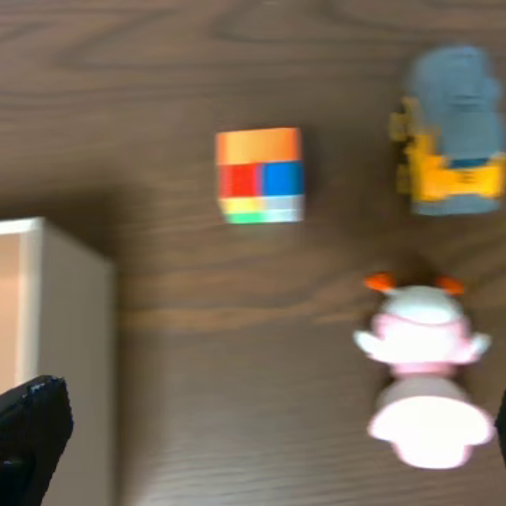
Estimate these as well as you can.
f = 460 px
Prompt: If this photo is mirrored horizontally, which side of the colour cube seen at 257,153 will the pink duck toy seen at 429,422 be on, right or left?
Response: Left.

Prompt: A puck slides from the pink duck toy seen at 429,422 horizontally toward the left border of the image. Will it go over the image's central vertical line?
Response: Yes.

